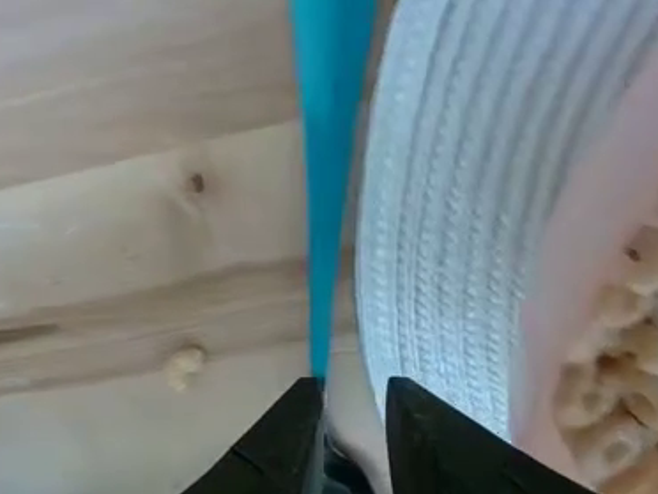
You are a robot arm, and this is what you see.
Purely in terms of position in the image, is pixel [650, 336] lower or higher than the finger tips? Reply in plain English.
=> In the image, pixel [650, 336] appears higher than the finger tips.
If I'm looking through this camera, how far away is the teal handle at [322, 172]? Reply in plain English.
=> Roughly 0.136 metres from the viewpoint.
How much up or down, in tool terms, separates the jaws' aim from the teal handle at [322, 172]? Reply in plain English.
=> It's 0.039 metres up.
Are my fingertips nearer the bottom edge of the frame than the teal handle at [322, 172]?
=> Yes.
